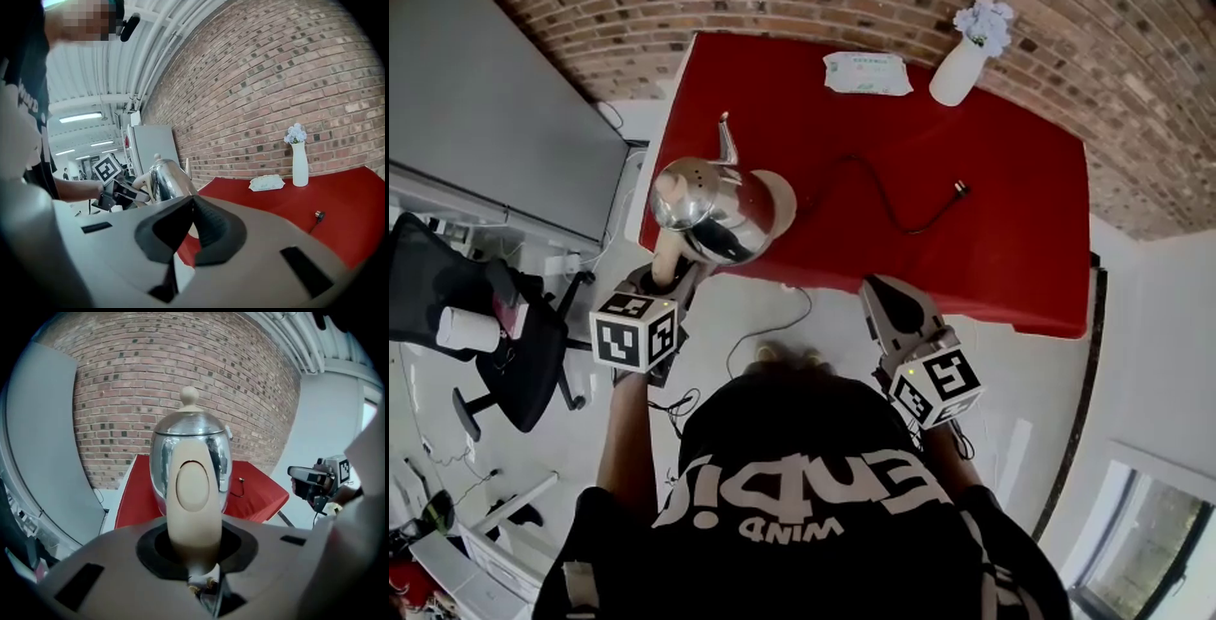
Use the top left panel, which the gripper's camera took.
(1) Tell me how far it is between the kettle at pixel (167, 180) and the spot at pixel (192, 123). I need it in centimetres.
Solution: 85.8 cm.
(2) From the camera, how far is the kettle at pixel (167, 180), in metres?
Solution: 0.254 m.
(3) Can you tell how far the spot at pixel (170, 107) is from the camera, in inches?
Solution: 49.5 in.
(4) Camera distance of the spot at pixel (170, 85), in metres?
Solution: 1.166 m.
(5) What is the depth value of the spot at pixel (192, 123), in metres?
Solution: 0.999 m.
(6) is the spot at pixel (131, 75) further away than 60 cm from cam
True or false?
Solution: True.
